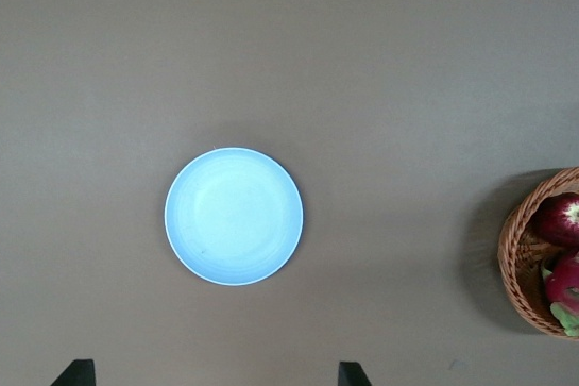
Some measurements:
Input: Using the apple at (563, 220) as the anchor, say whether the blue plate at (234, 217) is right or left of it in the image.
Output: Left.
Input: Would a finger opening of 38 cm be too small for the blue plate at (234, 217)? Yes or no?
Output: No.
